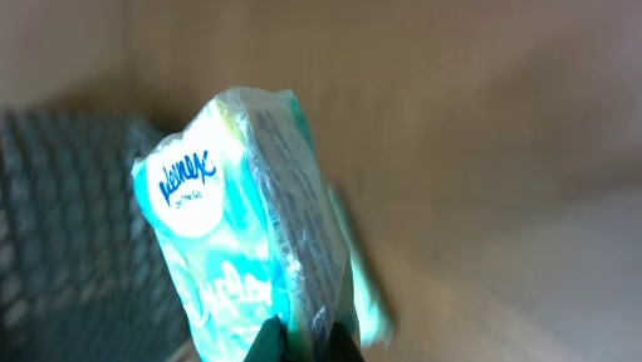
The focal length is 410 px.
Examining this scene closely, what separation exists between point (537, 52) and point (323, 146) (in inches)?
7.27

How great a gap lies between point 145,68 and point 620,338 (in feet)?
2.271

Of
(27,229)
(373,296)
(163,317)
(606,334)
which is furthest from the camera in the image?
(163,317)

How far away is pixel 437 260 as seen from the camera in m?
0.286

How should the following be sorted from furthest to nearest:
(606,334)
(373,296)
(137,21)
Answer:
(137,21) > (373,296) > (606,334)

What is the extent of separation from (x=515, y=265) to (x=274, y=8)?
1.012 feet

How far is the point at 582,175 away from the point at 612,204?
20 millimetres

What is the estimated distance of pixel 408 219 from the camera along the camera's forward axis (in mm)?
301

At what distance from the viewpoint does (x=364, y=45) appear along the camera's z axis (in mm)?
315

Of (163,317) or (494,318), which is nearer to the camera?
(494,318)

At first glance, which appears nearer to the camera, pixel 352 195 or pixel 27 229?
pixel 352 195

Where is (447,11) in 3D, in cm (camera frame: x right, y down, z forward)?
(8.0, -10.7, 26.0)

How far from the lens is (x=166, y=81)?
0.607 metres

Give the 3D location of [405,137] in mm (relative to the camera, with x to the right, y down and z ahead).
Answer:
(61, -31, 295)

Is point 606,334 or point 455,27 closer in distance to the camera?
point 606,334

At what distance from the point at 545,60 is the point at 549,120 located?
3.2 centimetres

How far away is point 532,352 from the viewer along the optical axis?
0.796 feet

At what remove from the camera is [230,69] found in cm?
46.6

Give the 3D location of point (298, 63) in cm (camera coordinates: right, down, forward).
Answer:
(-2.1, -10.7, 37.5)

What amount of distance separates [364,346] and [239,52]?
0.327m

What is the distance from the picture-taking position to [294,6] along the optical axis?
14.60 inches

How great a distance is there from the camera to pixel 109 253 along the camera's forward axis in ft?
1.624

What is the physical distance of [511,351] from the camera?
0.252m
